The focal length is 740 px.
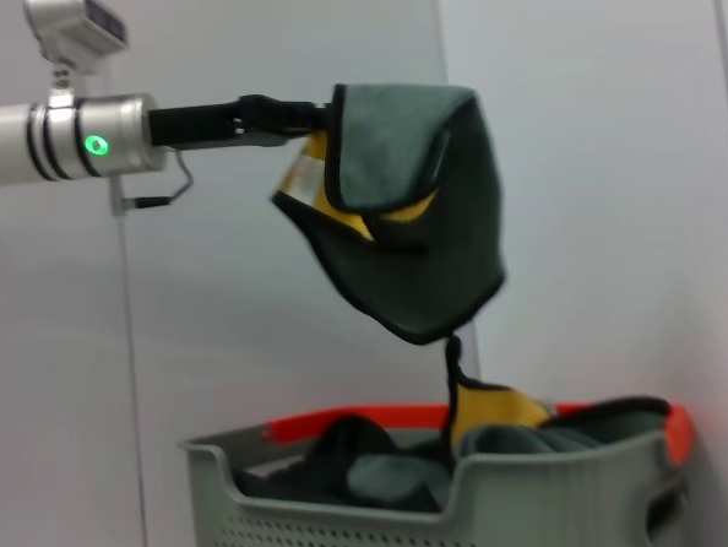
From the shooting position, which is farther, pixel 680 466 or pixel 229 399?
pixel 229 399

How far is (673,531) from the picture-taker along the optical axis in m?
0.496

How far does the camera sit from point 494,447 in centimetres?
46.0

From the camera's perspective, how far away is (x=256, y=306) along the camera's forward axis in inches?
30.26

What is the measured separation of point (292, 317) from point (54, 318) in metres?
0.227

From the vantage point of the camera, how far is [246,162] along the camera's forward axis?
2.522 feet

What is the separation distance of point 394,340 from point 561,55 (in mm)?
344

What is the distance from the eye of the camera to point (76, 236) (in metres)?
0.705

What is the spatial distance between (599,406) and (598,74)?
0.988 ft

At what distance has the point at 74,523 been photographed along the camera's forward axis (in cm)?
69.3

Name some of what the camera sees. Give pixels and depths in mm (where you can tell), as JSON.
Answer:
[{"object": "towel", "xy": [400, 189]}, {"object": "storage box", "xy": [468, 519], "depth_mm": 431}]

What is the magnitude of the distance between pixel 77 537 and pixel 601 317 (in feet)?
1.696

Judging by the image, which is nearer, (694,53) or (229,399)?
(694,53)

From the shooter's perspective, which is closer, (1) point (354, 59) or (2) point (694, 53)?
(2) point (694, 53)

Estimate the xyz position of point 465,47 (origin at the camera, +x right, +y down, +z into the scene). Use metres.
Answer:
(0.111, -0.249, 0.820)

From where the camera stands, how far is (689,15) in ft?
1.787

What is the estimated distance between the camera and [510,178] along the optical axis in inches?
30.26

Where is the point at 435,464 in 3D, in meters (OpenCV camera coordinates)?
(0.050, 0.132, 0.513)
